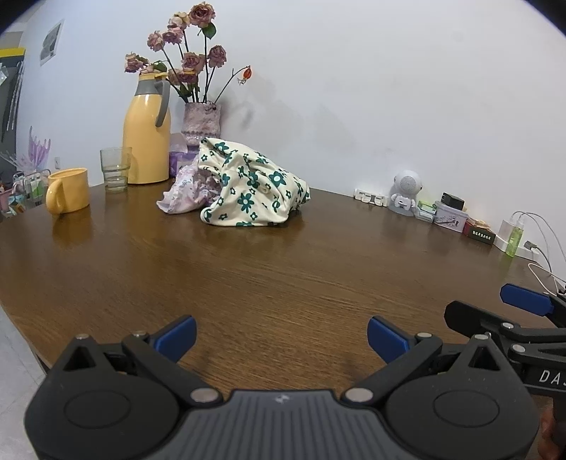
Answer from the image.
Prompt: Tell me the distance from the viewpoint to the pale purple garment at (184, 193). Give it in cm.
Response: 42.9 cm

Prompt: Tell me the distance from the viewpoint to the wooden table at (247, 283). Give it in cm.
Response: 27.7 cm

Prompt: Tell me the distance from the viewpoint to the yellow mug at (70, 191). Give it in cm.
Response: 37.4 cm

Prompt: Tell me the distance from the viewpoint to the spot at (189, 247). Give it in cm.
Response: 33.0 cm

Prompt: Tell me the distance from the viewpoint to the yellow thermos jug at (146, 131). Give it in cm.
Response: 54.9 cm

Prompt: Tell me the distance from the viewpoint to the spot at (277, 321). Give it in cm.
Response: 22.8 cm

